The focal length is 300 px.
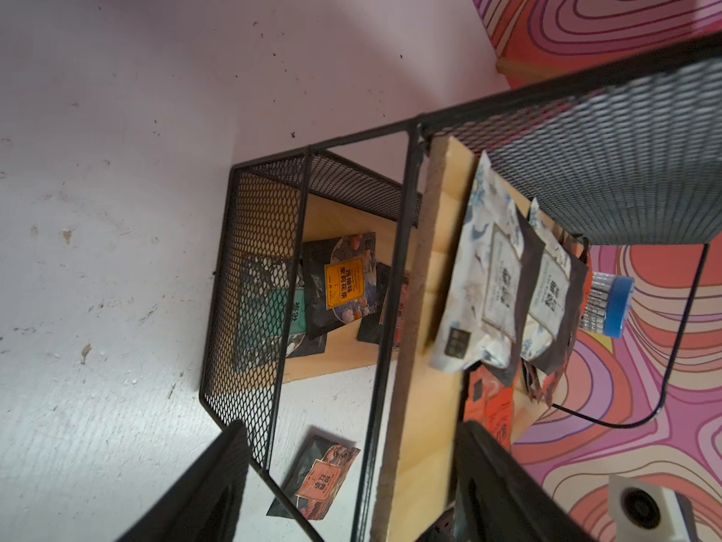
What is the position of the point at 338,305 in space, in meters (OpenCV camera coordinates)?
(-0.021, 0.029, 0.276)

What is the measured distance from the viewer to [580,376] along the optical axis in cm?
70.0

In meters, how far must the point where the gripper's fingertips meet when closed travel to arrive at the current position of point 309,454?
0.242

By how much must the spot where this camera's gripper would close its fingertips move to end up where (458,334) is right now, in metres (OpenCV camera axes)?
(0.036, -0.029, 0.010)

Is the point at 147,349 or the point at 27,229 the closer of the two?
the point at 27,229

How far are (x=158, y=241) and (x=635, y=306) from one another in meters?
0.865

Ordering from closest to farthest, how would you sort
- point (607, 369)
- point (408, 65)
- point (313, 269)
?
point (313, 269)
point (408, 65)
point (607, 369)

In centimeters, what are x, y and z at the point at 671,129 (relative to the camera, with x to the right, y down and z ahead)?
(9.8, -4.2, 9.8)

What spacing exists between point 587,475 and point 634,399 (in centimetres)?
17.9

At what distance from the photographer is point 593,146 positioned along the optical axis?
0.117 meters

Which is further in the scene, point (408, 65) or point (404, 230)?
point (408, 65)

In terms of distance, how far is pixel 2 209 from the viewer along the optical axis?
137 mm

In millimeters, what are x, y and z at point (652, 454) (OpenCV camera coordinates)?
(558, 329, 602)

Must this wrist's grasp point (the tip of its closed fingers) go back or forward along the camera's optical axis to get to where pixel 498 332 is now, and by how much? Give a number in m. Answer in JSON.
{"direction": "forward", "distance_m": 0.024}

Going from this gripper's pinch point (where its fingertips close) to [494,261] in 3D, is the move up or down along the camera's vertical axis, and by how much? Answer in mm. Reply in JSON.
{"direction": "up", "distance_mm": 52}

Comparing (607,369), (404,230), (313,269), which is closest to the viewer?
(404,230)

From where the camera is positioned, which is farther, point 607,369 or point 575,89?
point 607,369

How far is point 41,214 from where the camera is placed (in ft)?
0.481

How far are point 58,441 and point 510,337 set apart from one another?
0.245 m

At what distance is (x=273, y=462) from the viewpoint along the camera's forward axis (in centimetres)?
27.7

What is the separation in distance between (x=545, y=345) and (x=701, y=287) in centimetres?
69.7

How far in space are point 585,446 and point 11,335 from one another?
0.895 meters

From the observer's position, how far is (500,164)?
0.138 meters

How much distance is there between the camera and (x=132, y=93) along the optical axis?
16.5 centimetres

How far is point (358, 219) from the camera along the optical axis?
0.927ft

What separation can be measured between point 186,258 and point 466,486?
0.636 ft

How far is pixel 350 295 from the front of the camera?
28.6 centimetres
